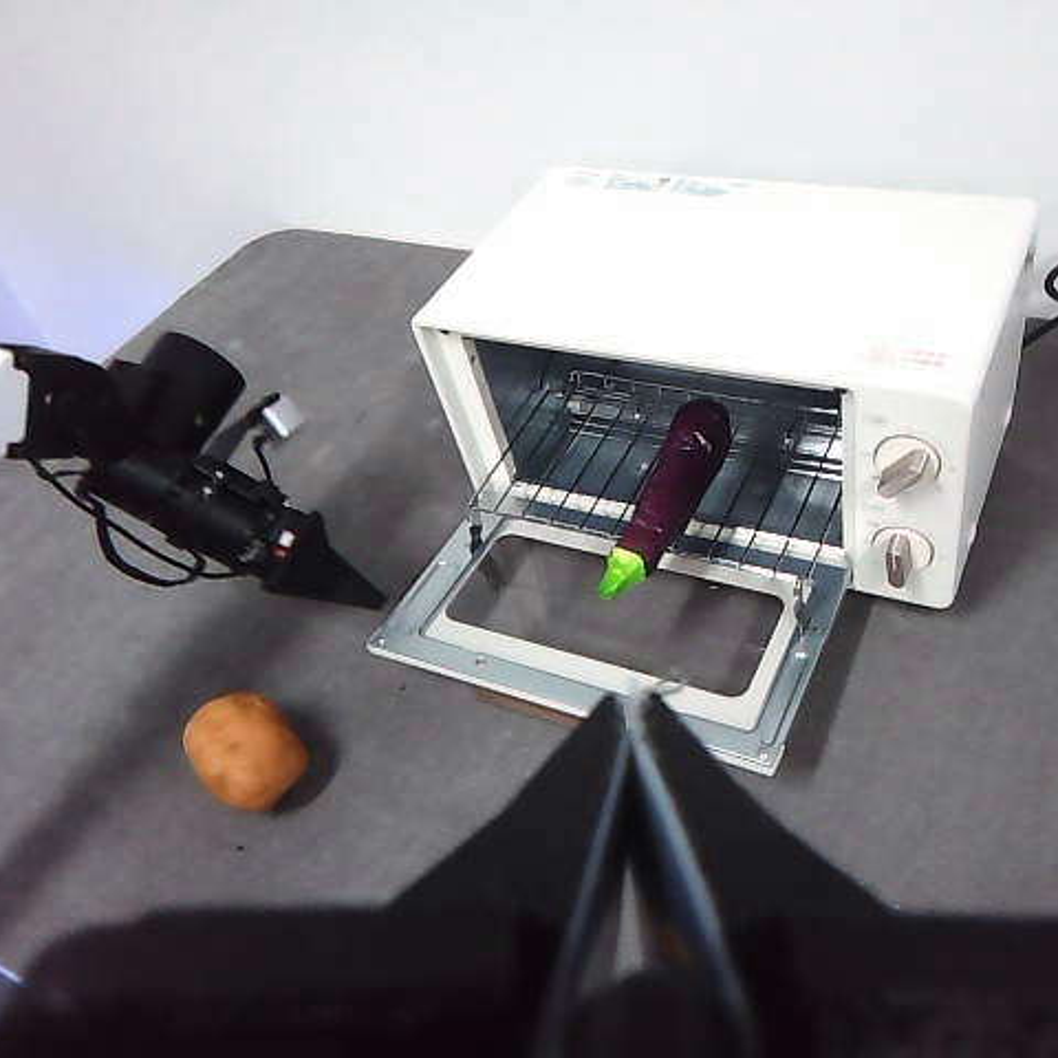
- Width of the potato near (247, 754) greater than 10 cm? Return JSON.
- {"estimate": false}
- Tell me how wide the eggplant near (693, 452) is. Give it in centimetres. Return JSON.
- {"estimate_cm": 3.8}
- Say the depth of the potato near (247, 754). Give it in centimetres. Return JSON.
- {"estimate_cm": 61.9}
